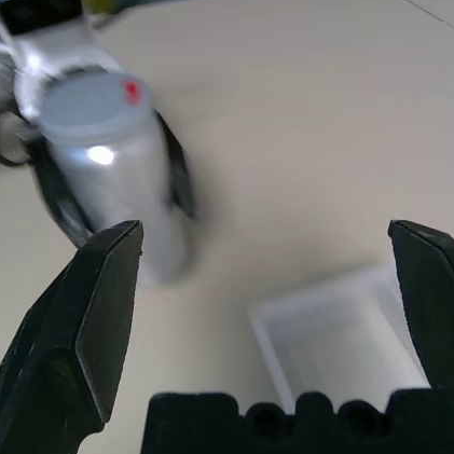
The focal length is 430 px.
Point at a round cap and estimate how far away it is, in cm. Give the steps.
Position in the image: (90, 108)
Opposite edges: (40, 108), (151, 108)
Size in pixels = 151 - 40 = 111 px
True size ≈ 4.9 cm
Distance = focal length * true size / size in pixels = 430 * 4.9 / 111 = 19.0 cm
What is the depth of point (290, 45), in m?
0.556
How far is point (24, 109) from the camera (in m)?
0.253
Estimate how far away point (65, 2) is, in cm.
21.5
